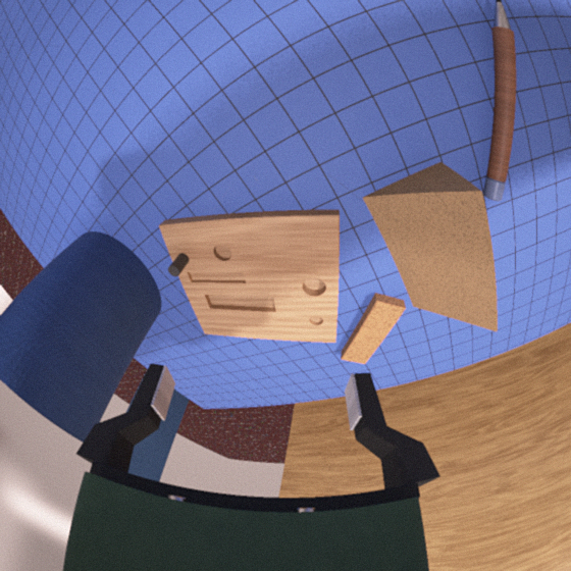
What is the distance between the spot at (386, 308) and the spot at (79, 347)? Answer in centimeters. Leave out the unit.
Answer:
23
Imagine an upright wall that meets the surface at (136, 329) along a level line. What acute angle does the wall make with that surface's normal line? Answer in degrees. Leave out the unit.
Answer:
90
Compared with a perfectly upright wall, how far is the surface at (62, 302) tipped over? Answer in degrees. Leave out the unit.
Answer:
0
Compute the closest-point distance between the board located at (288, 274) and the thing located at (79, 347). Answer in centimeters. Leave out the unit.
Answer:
4
